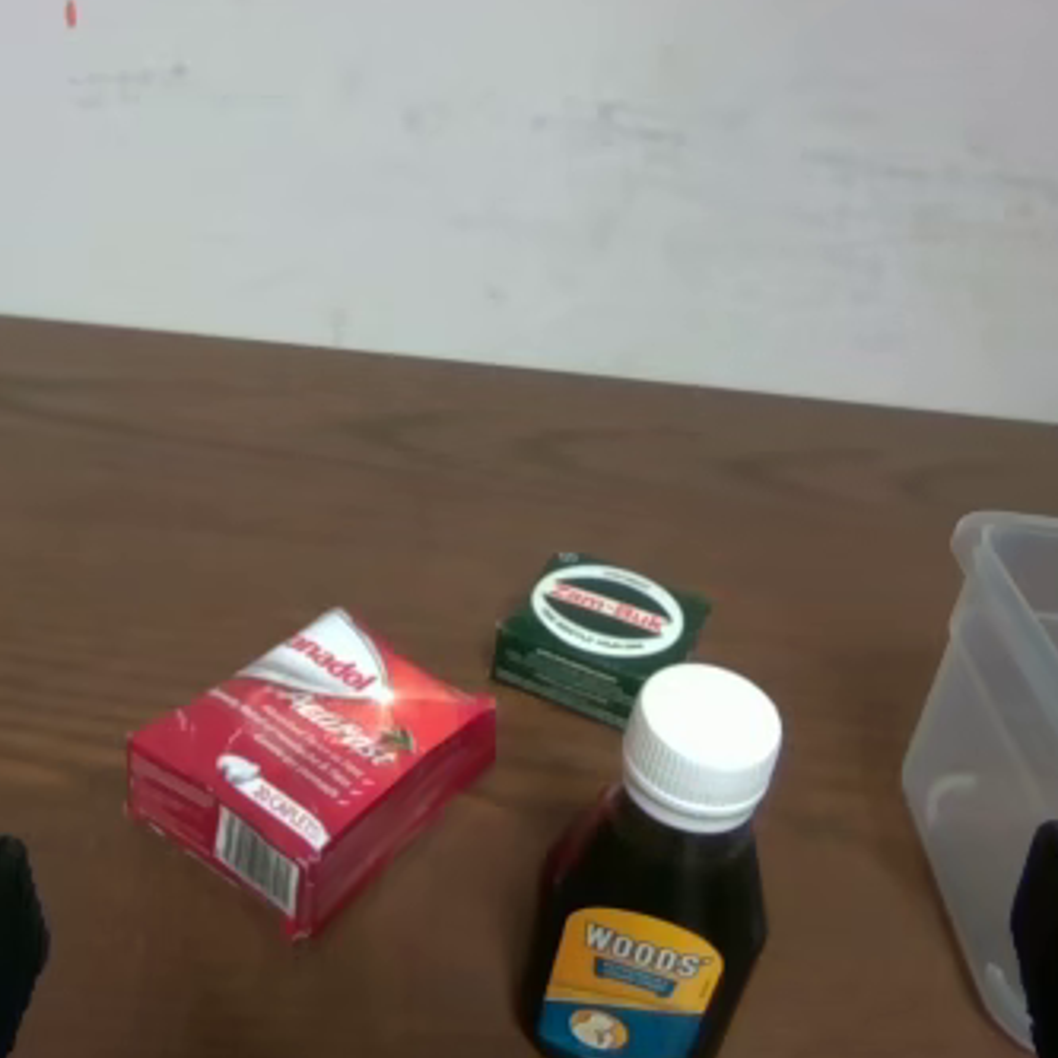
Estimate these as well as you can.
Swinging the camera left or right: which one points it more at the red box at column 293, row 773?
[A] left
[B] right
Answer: [A]
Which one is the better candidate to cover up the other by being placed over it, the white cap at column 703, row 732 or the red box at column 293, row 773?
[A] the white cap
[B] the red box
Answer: [B]
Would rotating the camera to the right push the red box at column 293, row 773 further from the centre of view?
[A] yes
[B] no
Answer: [A]
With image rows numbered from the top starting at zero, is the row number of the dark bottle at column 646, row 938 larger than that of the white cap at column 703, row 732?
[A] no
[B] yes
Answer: [B]
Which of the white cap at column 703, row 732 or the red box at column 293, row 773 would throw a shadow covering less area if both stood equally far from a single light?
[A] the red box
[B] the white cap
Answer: [B]
